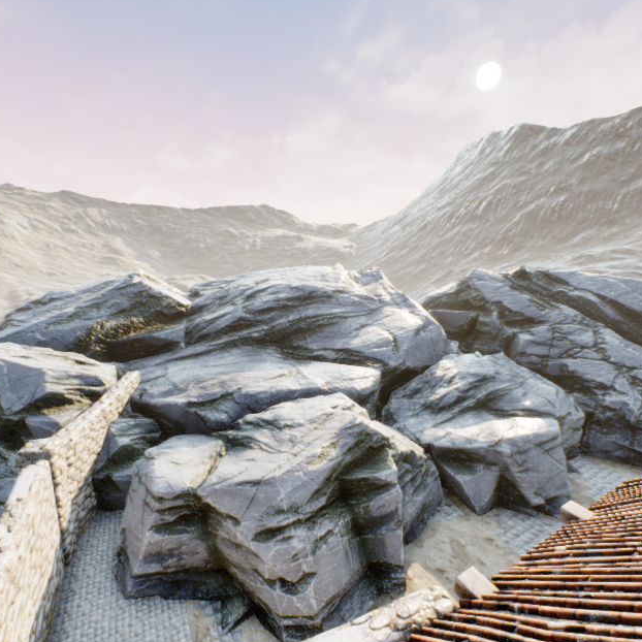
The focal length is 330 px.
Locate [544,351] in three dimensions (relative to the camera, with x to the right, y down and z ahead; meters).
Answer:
(10.68, 1.48, 15.91)

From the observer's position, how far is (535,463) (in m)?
10.5

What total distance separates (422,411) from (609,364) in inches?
348

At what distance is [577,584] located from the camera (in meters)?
3.83

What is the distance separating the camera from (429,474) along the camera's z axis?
10649mm

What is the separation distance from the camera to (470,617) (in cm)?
405

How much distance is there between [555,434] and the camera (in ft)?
35.5

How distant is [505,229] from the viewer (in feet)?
256

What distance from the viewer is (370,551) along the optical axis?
7802 millimetres

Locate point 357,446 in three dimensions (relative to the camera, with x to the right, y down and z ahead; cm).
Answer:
(95, 329, 861)

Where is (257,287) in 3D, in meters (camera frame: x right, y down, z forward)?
(-3.79, -1.97, 19.58)

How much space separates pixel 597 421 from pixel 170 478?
16.1 meters

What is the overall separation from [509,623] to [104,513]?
11.1 m

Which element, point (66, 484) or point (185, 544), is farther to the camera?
point (66, 484)

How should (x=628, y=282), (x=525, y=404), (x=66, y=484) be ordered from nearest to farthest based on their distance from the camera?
(x=66, y=484), (x=525, y=404), (x=628, y=282)

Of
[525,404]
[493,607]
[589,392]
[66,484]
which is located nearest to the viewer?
[493,607]

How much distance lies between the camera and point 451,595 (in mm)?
7733

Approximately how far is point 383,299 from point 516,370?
736 cm

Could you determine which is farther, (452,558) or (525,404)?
(525,404)

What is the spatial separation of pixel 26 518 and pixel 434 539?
31.5 feet

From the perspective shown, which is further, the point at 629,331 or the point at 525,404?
the point at 629,331

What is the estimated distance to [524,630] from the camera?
11.1ft

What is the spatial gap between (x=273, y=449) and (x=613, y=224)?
84.4 m
